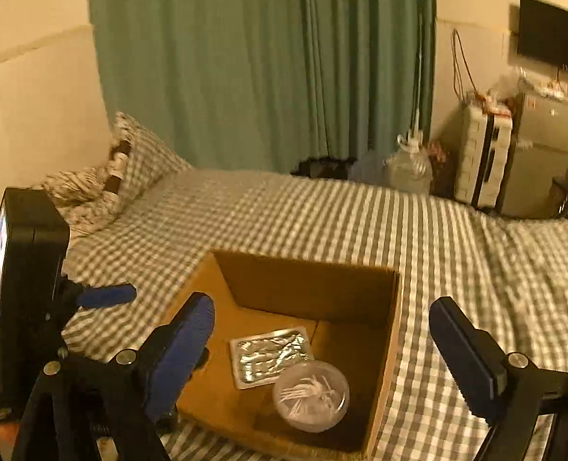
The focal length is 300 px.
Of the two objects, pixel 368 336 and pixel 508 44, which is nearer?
pixel 368 336

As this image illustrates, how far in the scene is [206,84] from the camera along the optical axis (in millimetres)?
1158

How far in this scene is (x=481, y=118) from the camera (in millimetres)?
1240

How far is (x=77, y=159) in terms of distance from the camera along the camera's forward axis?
2.276ft

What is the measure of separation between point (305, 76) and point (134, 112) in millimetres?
1502

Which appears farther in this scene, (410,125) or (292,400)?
(410,125)

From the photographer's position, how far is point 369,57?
5.780 feet

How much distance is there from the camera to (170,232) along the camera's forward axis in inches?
22.61

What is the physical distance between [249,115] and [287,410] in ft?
4.890

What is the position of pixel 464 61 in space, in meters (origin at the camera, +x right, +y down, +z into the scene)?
(1.139, -1.099, 1.412)

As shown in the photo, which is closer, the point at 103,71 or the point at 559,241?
the point at 559,241

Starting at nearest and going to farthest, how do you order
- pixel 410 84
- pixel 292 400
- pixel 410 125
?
pixel 292 400 → pixel 410 84 → pixel 410 125

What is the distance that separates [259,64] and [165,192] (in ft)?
3.635

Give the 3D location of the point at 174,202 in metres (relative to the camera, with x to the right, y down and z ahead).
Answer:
(-0.262, -0.065, 0.672)

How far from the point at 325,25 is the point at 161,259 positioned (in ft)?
6.577

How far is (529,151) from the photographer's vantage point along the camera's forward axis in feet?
3.933

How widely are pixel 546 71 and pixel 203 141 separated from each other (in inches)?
83.13

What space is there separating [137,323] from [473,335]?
45.4cm

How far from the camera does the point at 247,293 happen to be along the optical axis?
383 mm

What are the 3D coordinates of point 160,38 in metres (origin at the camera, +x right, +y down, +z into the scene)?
(-0.504, -0.717, 0.883)

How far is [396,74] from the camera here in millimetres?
1757

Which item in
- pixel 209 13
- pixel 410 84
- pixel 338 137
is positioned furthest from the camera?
pixel 338 137

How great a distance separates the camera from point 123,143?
23.86 inches
